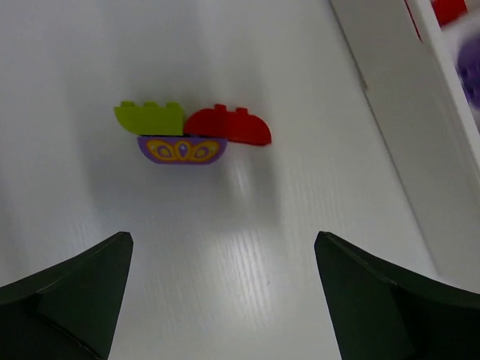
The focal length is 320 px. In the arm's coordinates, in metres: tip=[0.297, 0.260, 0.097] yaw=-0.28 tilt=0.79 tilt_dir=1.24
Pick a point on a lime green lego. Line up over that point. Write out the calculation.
Lime green lego: at (150, 120)
Where the gripper would land: (216, 214)
Error right in the image: about -0.046 m
Error up in the image: about 0.071 m
Image right, in the arm's axes = (cos(yaw), sin(yaw)) = (cos(-0.28), sin(-0.28)) = (0.961, -0.276)
Image up, in the arm's axes = (-sin(yaw), cos(yaw)) = (0.276, 0.961)
Move = error right * image right + error up * image up = -0.046 * (0.961, -0.276) + 0.071 * (0.276, 0.961) = (-0.025, 0.081) m
New position = tip + move = (0.297, 0.260) + (-0.025, 0.081) = (0.272, 0.341) m
Distance to move = sqrt((-0.025)^2 + 0.081^2) = 0.085 m
Lined up before the move (within 0.02 m)? 0.085 >= 0.02, so no
